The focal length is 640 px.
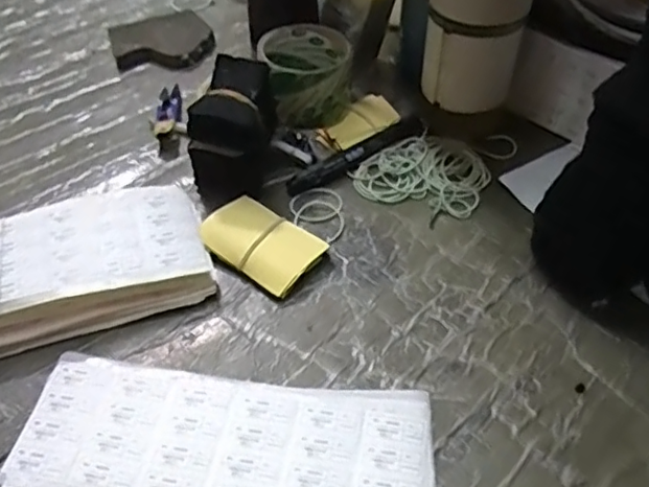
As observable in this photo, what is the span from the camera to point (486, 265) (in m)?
0.50

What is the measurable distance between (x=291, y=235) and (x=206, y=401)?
146 millimetres

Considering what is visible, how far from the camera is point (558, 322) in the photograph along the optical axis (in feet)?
1.53

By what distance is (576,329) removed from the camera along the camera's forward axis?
1.509 ft

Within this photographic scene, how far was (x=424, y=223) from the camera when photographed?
0.53 meters

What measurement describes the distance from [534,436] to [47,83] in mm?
582

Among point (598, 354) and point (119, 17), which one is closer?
point (598, 354)

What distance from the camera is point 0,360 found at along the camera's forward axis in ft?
1.46

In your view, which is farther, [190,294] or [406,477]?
[190,294]

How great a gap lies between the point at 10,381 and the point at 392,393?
258 mm

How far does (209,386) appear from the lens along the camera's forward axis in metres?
0.44

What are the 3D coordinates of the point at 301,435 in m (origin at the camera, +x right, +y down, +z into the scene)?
(-0.015, 0.121, 0.406)

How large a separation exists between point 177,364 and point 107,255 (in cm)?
9.4

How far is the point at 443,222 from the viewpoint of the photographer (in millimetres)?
531

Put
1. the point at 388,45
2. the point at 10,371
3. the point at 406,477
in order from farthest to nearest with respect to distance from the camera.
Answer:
1. the point at 388,45
2. the point at 10,371
3. the point at 406,477

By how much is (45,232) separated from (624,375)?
1.392ft

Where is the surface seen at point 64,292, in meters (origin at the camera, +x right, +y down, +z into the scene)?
(-0.181, 0.034, 0.447)

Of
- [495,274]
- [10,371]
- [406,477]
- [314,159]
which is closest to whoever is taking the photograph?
[406,477]

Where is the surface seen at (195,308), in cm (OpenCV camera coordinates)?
(-9.5, 4.8, 47.4)

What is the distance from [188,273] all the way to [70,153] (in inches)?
8.56

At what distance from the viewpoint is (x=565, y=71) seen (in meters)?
0.55

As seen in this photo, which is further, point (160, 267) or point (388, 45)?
point (388, 45)

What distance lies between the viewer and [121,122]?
633 mm
